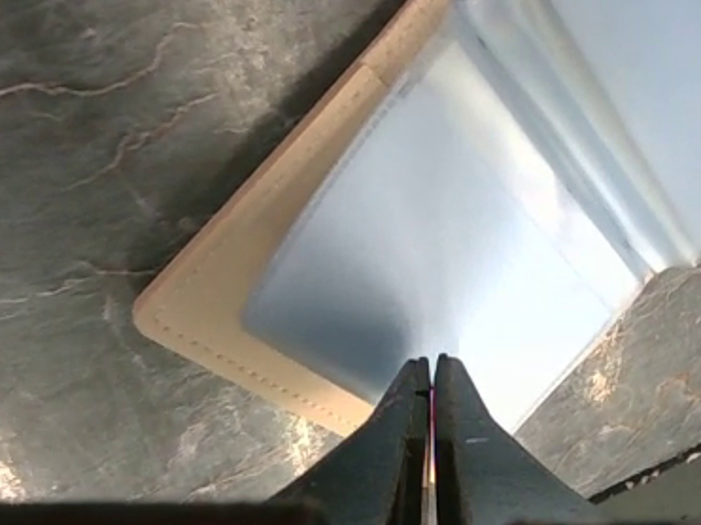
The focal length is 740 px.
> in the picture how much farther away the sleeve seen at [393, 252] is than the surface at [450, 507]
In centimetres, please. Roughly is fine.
It's 5 centimeters deeper.
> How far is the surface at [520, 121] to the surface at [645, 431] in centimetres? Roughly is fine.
I'd say 14 centimeters.
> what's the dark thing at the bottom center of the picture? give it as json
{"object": "gripper fingers"}
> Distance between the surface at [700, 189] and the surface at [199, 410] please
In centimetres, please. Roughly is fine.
roughly 12 centimeters
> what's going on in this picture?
a dark two-fingered gripper is over an open tan holder with clear plastic sleeves, lying on a grey marbled surface.
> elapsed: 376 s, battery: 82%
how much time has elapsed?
376 seconds have elapsed.
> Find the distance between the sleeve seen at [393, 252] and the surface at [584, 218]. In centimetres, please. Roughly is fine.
About 4 centimeters.
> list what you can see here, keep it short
tan stitched cover, clear plastic sleeves, dark gripper, grey marbled surface
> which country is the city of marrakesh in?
morocco
